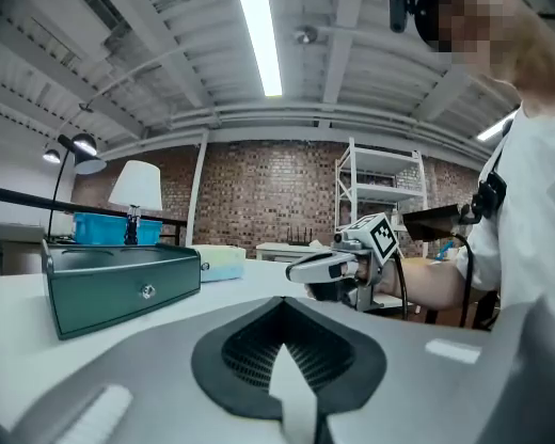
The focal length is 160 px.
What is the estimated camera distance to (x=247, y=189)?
2.268 meters

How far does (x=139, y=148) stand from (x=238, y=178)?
2316mm

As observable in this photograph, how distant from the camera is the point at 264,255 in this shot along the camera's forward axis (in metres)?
1.497

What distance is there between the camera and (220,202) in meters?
2.291

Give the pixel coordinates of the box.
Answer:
(122, 282)

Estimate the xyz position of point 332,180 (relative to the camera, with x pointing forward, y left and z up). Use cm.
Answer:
(215.2, -77.3, 58.0)

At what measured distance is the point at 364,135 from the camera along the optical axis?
216.5 centimetres

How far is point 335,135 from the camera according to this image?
220.9 centimetres

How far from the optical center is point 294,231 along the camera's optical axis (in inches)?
84.77

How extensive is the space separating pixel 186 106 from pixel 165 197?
1552 millimetres

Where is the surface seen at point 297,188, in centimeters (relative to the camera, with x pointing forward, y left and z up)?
(219.7, -27.4, 46.9)

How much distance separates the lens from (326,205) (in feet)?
7.001

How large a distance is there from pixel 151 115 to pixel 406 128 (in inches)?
168.11

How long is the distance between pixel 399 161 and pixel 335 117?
1.049 metres

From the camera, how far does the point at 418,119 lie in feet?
5.384
